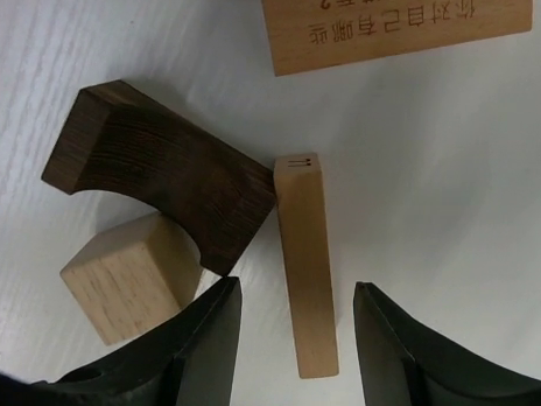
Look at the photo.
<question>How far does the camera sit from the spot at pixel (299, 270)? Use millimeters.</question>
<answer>140mm</answer>
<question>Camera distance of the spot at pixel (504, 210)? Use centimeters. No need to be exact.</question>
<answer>16cm</answer>
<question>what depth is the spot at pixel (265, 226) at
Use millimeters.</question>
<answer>163mm</answer>
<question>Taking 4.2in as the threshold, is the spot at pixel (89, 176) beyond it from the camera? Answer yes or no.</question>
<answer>Yes</answer>
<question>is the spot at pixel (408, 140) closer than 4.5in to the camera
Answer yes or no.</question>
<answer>No</answer>
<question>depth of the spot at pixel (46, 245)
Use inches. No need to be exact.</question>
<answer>7in</answer>
